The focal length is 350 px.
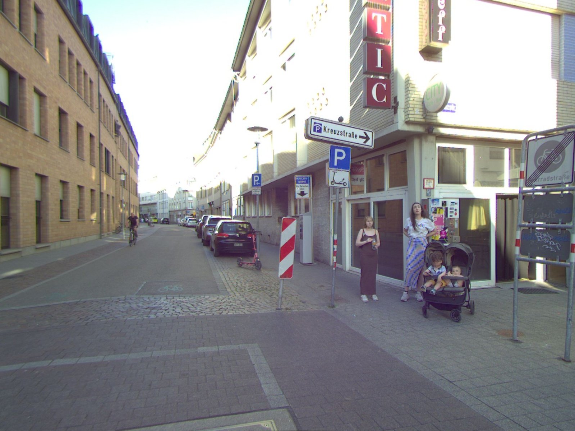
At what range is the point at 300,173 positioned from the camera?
39.0ft

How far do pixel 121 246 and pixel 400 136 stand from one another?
604 inches

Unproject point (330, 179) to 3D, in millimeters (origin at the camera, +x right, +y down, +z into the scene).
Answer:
(791, -632, 6405)

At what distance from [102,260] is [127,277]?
4.31 m

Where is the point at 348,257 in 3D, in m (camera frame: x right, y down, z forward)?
(1.74, 1.15, 9.97)

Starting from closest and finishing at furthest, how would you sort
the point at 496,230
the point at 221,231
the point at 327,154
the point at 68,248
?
the point at 327,154 → the point at 496,230 → the point at 221,231 → the point at 68,248

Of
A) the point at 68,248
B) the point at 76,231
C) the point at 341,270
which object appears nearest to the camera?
the point at 341,270

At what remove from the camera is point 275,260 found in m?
6.06

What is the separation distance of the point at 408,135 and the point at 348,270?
3919 millimetres

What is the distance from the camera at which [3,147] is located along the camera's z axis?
13.9 meters

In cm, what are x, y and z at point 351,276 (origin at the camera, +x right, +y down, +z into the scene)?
(165, 148, 894)

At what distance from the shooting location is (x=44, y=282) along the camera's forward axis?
8.46 meters

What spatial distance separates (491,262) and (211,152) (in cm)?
5017

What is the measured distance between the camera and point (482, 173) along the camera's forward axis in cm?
2242

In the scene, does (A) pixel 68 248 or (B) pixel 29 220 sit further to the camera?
(A) pixel 68 248

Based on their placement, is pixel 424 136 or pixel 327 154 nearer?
pixel 327 154

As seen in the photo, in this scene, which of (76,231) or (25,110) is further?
(76,231)

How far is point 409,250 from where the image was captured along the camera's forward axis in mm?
6451

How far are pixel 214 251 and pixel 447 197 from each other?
9795mm

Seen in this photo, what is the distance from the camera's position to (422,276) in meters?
5.71

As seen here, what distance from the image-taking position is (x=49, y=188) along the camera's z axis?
18.3m

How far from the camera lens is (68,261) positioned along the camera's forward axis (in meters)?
12.7

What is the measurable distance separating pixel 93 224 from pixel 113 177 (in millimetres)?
12522
